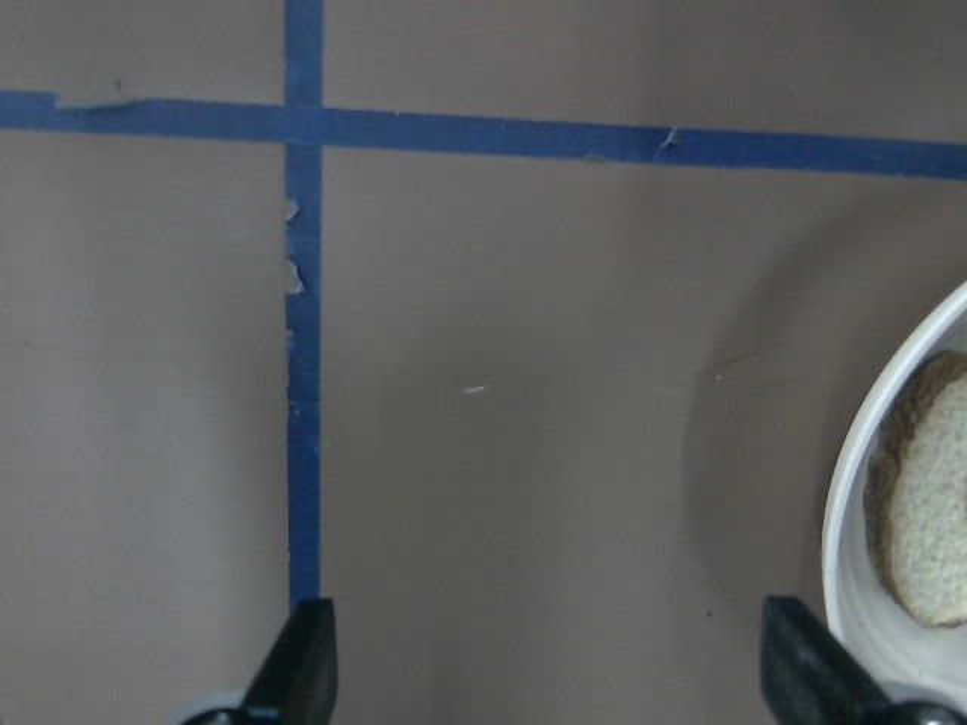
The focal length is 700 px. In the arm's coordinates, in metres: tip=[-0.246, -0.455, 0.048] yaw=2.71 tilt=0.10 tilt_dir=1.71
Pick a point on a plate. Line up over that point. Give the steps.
Plate: at (917, 660)
Where the gripper would land: (520, 521)
Gap right in the image ~ 0.115 m
Gap up in the image ~ -0.039 m
Image right, in the arm's axes = (cos(yaw), sin(yaw)) = (cos(2.71), sin(2.71)) = (-0.908, 0.418)
Image up, in the arm's axes = (-sin(yaw), cos(yaw)) = (-0.418, -0.908)
Move = gap right * image right + gap up * image up = 0.115 * (-0.908, 0.418) + (-0.039) * (-0.418, -0.908) = (-0.088, 0.083) m
New position = tip + move = (-0.246, -0.455) + (-0.088, 0.083) = (-0.334, -0.372) m
Length of the move = sqrt((-0.088)**2 + 0.083**2) = 0.121 m
Already lined up (within 0.02 m)? 0.121 >= 0.02, so no
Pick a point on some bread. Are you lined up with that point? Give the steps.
Bread: at (914, 497)
Where the gripper would land: (520, 521)
Gap right in the image ~ 0.105 m
Gap up in the image ~ 0.014 m
Image right, in the arm's axes = (cos(yaw), sin(yaw)) = (cos(2.71), sin(2.71)) = (-0.908, 0.418)
Image up, in the arm's axes = (-sin(yaw), cos(yaw)) = (-0.418, -0.908)
Move = gap right * image right + gap up * image up = 0.105 * (-0.908, 0.418) + 0.014 * (-0.418, -0.908) = (-0.101, 0.031) m
New position = tip + move = (-0.246, -0.455) + (-0.101, 0.031) = (-0.347, -0.424) m
Length of the move = sqrt((-0.101)**2 + 0.031**2) = 0.106 m
Lined up (within 0.02 m)? 0.106 >= 0.02, so no
